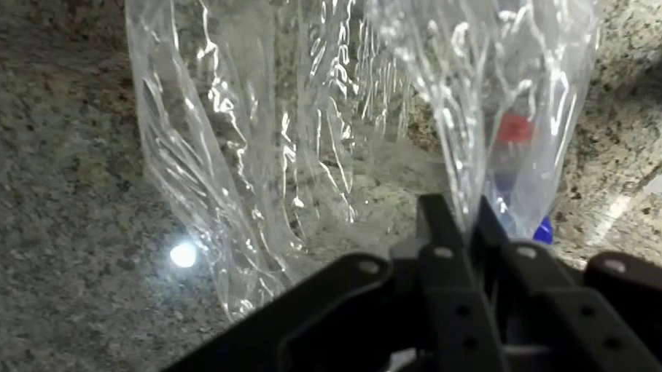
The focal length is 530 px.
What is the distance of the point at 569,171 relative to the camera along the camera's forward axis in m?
0.555

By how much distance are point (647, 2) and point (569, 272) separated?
0.441 meters

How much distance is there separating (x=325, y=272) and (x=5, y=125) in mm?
512

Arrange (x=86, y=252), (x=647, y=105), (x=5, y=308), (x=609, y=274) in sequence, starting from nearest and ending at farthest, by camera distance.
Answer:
(x=609, y=274) < (x=647, y=105) < (x=86, y=252) < (x=5, y=308)

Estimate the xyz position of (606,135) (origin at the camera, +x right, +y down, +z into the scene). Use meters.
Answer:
(0.279, -0.051, 0.526)

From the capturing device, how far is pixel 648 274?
0.370 feet

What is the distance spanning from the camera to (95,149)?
1.689 feet

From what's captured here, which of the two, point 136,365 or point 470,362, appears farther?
point 136,365

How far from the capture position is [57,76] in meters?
0.494

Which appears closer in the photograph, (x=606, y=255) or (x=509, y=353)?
(x=509, y=353)

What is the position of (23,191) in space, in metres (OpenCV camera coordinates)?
(-0.311, 0.005, 0.562)

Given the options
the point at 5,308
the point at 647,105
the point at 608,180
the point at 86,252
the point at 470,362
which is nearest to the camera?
the point at 470,362

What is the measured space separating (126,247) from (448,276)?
1.708 ft

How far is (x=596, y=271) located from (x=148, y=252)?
522 millimetres

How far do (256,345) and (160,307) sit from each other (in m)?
0.558

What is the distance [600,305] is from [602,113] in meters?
0.483

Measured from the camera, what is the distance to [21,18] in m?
0.591

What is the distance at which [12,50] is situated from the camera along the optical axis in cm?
51.4

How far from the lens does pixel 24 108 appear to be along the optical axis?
0.508m

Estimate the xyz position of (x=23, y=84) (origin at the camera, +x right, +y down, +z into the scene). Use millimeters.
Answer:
(-274, -92, 494)

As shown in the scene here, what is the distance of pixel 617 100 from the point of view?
0.506 metres

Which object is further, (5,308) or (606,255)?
(5,308)

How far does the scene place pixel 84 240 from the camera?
582 millimetres
